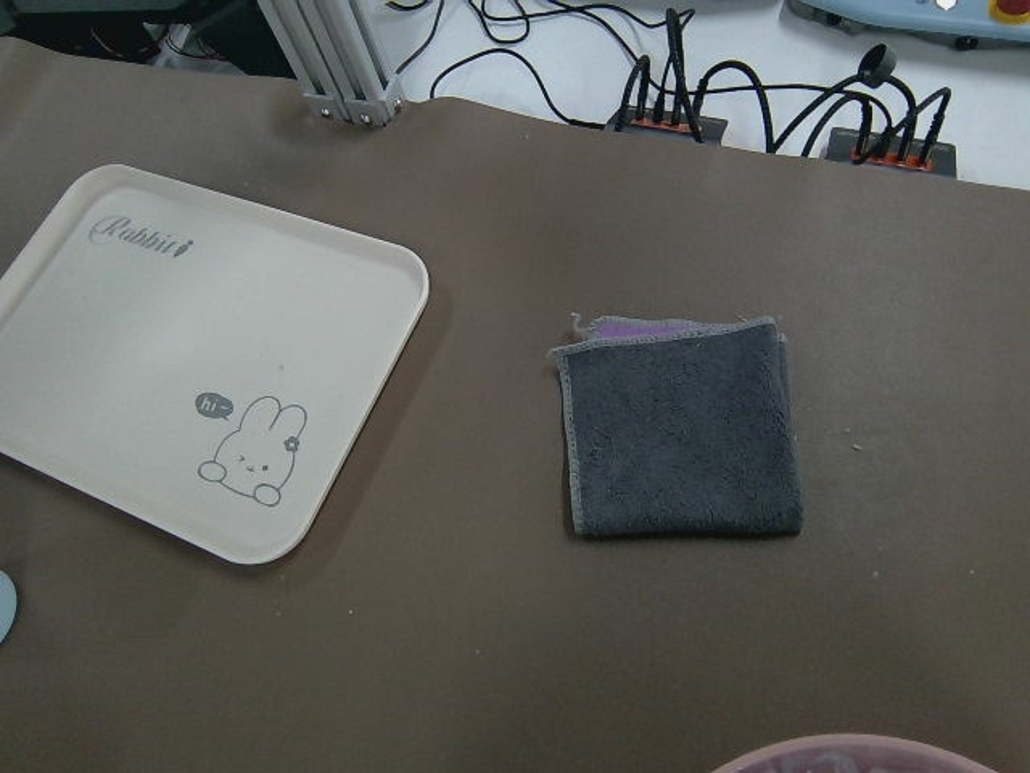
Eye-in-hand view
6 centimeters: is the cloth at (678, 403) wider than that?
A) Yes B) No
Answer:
A
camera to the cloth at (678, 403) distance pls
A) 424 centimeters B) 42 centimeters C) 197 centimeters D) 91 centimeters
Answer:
B
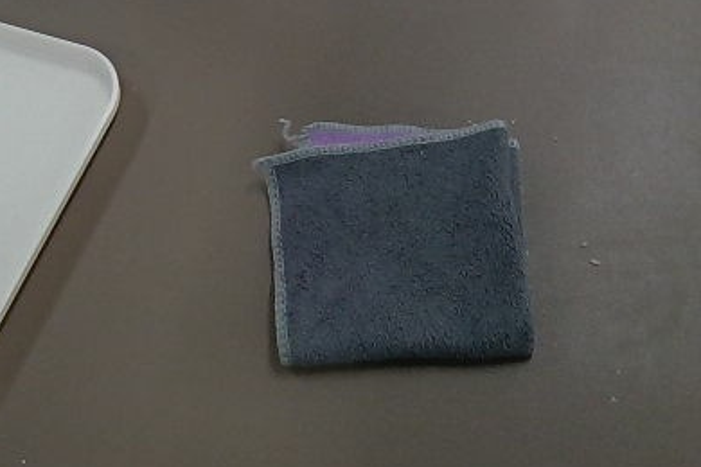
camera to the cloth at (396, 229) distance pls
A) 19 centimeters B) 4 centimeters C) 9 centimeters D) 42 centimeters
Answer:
D
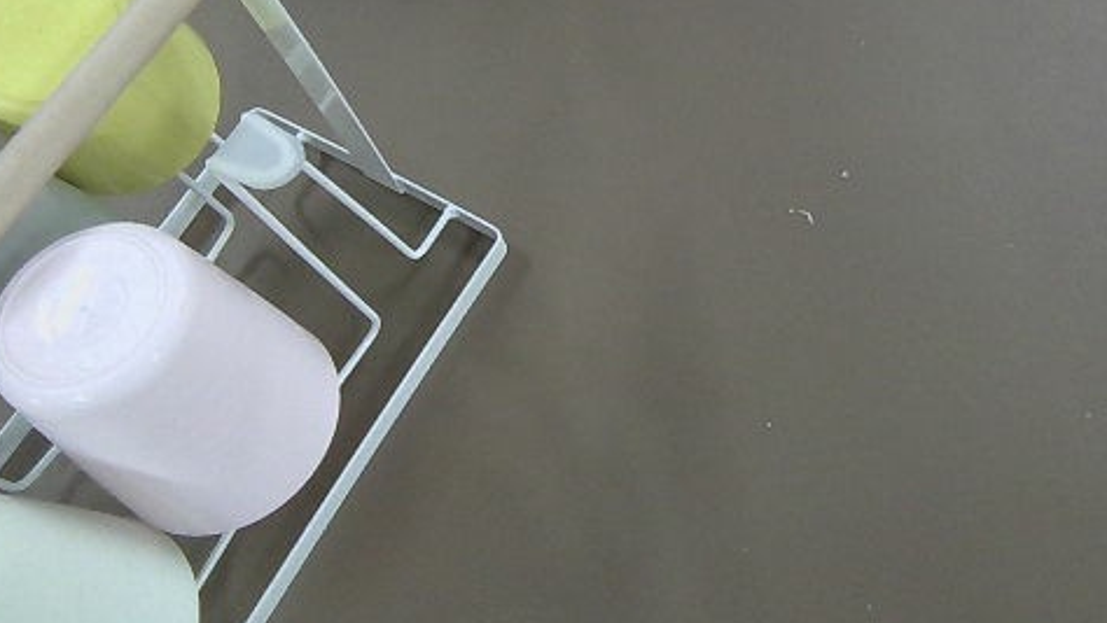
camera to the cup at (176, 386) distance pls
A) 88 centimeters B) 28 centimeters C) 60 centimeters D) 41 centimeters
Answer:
B
